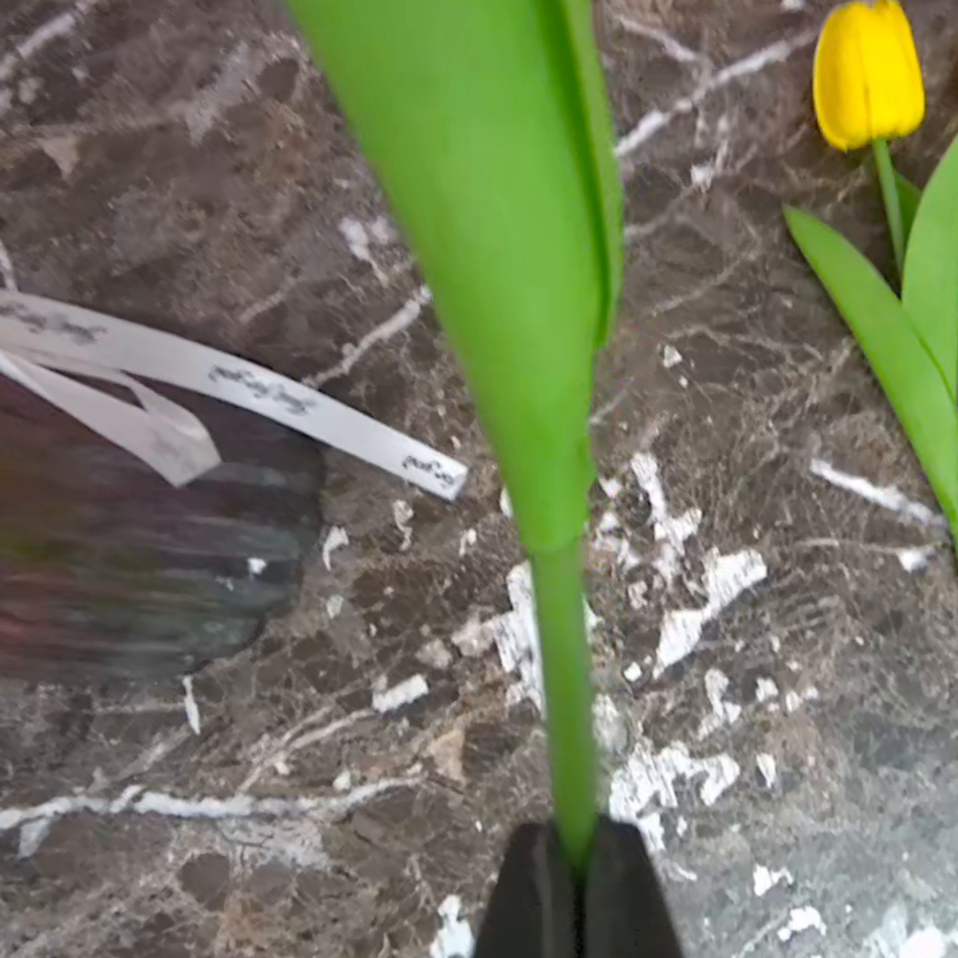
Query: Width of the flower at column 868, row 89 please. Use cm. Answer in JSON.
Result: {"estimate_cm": 3.3}
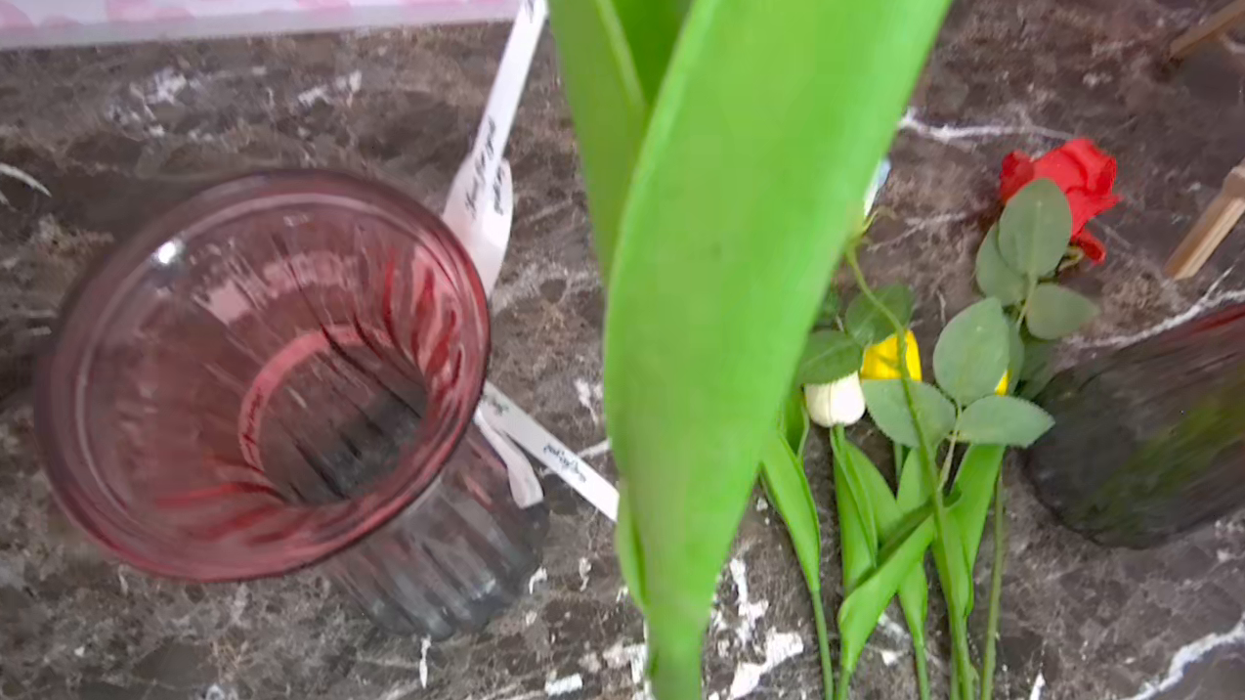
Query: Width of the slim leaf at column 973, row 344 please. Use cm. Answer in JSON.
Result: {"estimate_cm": 4.4}
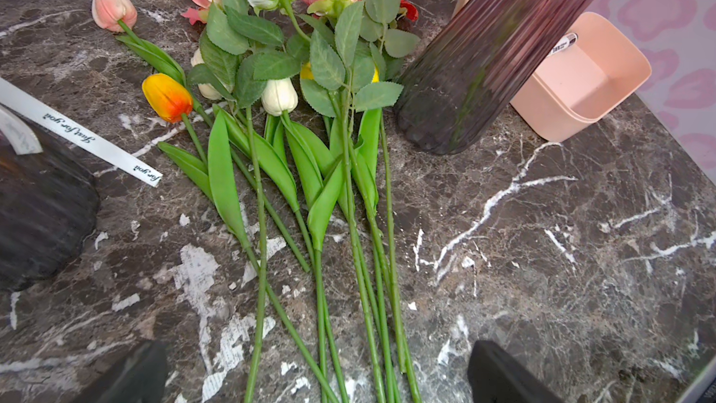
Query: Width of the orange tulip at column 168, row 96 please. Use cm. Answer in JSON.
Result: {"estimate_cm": 4.2}
